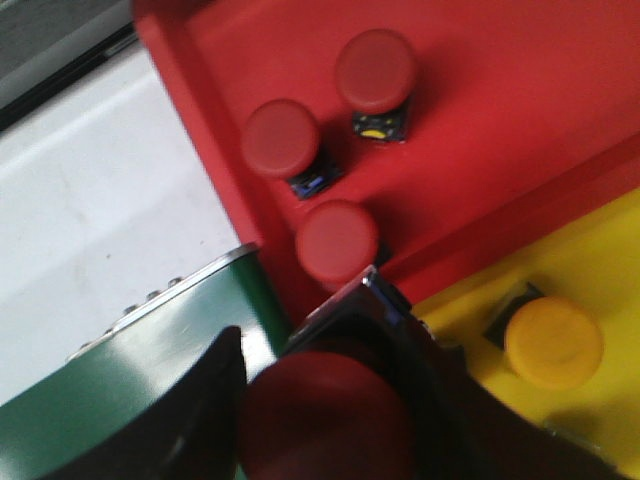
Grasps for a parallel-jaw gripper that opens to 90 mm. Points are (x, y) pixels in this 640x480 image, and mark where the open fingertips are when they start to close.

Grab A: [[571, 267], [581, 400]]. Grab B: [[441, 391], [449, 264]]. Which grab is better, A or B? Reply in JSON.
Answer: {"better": "A", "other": "misses"}

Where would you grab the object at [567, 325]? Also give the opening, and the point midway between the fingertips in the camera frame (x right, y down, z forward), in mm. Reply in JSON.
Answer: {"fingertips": [[503, 388], [573, 279]], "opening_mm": 62, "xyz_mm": [105, 50, 236]}

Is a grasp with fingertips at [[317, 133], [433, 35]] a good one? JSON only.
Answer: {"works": false, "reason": "blocked"}

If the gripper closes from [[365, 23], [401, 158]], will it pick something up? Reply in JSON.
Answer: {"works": true}

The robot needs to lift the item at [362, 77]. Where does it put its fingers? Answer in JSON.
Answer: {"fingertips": [[337, 53], [423, 129]]}

